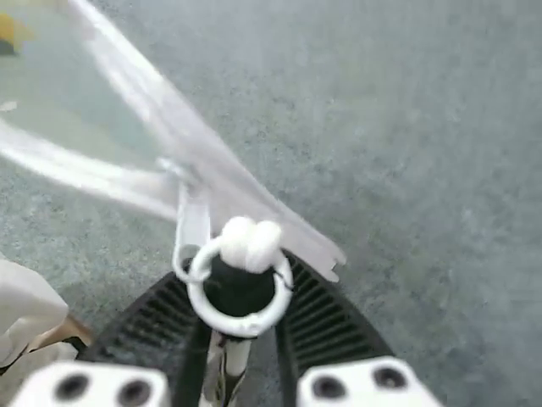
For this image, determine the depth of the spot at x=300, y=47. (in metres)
About 0.376 m
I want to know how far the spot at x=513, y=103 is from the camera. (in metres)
About 0.334 m
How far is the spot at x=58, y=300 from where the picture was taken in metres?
About 0.251 m
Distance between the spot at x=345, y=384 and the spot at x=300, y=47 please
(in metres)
About 0.353 m
